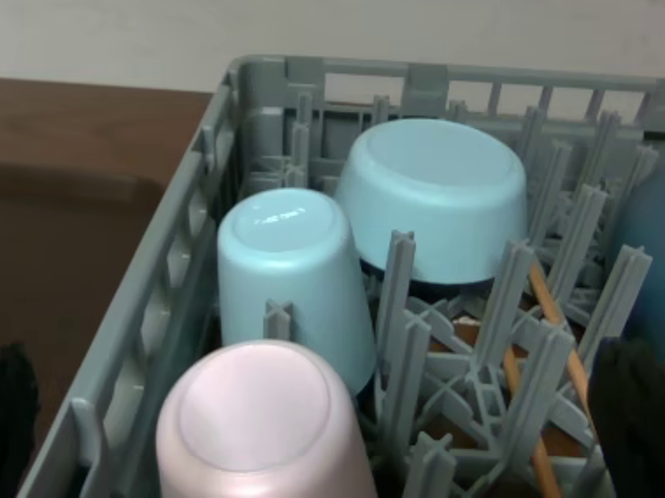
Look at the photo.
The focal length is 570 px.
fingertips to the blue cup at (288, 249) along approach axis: 12.1 cm.
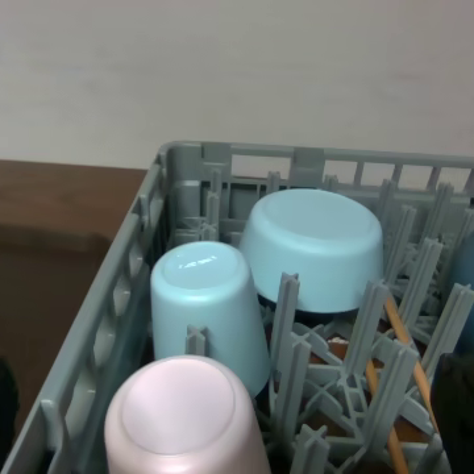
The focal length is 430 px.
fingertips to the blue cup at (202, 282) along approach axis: 12.5 cm.
